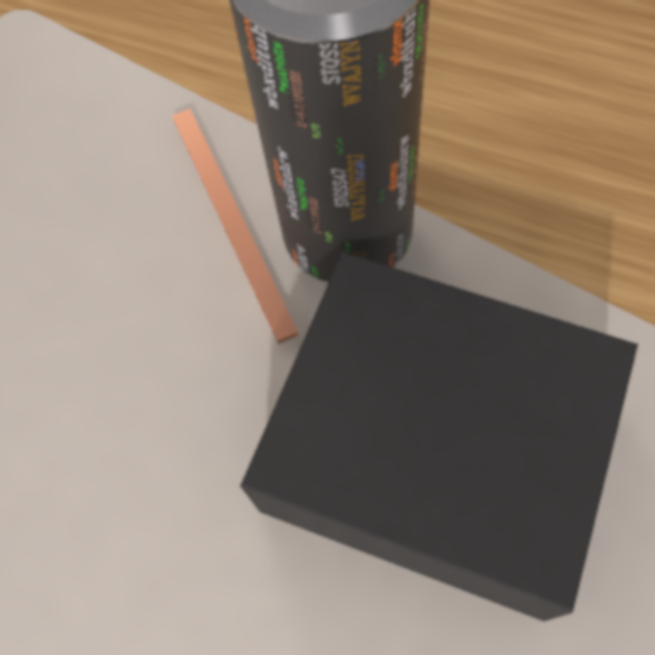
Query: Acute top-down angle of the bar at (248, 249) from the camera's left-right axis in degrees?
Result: Approximately 66 deg
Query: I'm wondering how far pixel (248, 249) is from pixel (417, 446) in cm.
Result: Approximately 12 cm
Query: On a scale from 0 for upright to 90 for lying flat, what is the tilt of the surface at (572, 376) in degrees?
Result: Approximately 90 deg
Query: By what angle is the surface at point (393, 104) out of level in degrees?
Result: Approximately 90 deg
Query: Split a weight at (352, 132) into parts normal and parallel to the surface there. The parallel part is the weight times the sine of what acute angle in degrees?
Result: Approximately 90 deg
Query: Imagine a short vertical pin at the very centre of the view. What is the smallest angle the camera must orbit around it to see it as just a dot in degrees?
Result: Approximately 25 deg
